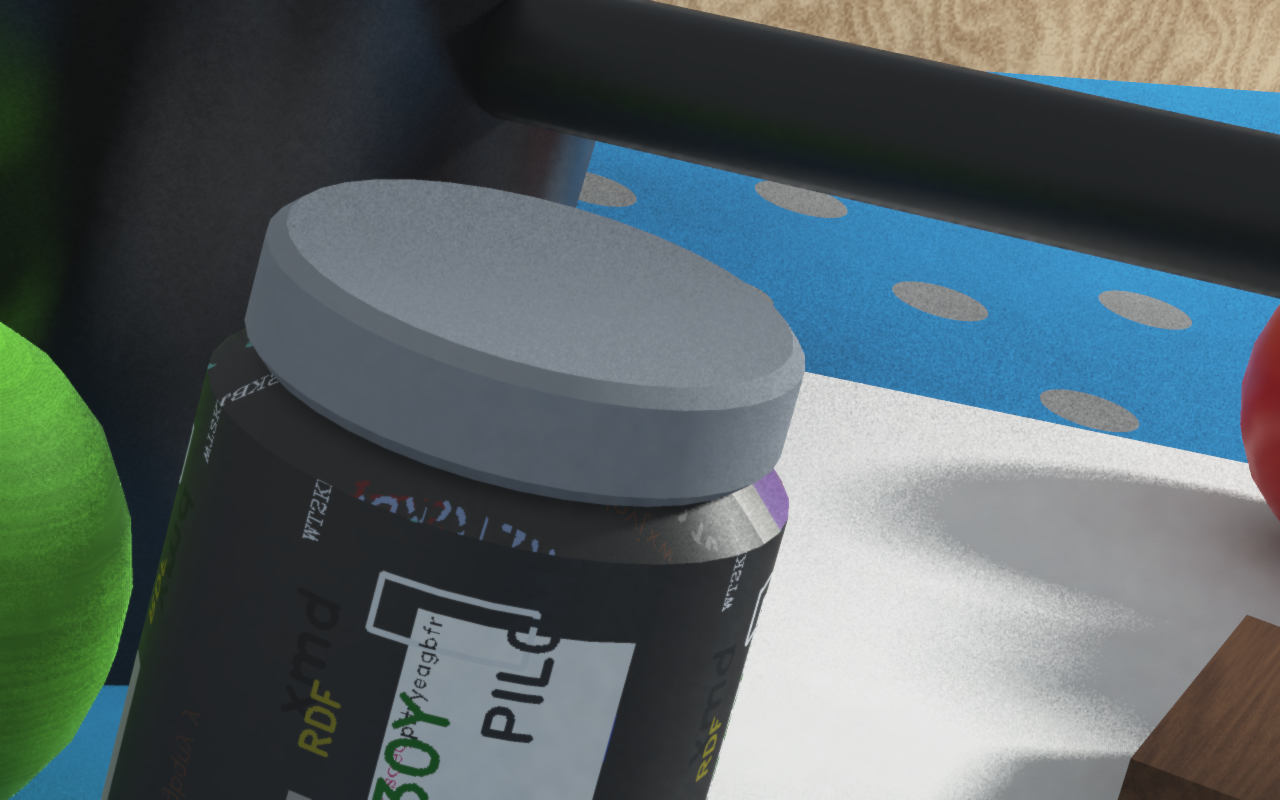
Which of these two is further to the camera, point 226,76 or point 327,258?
point 226,76

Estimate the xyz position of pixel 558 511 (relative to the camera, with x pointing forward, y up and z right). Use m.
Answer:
(0.641, -0.013, -0.009)

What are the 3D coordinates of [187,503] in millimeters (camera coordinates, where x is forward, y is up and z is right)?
(664, -12, -53)

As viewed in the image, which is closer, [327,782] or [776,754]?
[327,782]

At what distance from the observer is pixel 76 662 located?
0.75 m

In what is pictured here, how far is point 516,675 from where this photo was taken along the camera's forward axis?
25.35 inches

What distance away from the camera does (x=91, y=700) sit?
76.4 cm

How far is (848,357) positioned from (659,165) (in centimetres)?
10.0

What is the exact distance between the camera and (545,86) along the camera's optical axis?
2.720ft

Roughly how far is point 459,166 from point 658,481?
8.17 inches

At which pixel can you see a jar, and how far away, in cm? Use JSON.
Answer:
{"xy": [465, 513], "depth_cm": 63.9}

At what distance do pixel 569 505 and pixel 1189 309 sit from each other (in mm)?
538

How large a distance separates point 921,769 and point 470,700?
0.861 ft

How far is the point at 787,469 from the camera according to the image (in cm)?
101.2

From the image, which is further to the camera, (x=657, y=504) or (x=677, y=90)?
(x=677, y=90)

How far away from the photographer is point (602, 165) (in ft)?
3.79

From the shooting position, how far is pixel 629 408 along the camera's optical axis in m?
0.64

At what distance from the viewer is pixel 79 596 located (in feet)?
2.46
